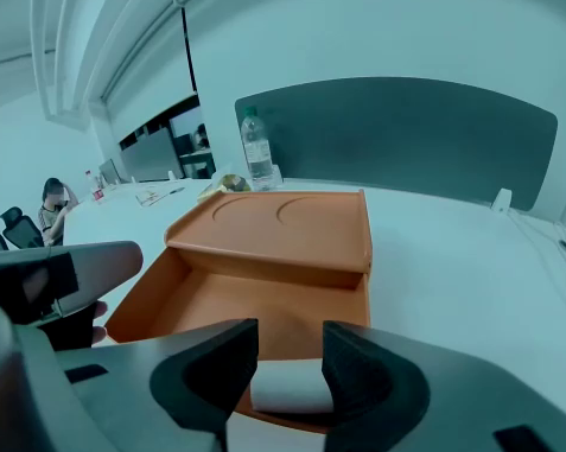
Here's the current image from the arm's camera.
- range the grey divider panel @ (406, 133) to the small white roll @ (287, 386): 0.477 meters.
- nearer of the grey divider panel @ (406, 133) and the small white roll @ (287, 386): The small white roll.
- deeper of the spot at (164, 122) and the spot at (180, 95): The spot at (164, 122).
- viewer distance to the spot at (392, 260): 0.237 meters.
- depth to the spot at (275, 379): 0.111 meters.
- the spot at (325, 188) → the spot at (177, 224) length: 0.374 meters.
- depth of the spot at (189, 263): 0.250 meters.
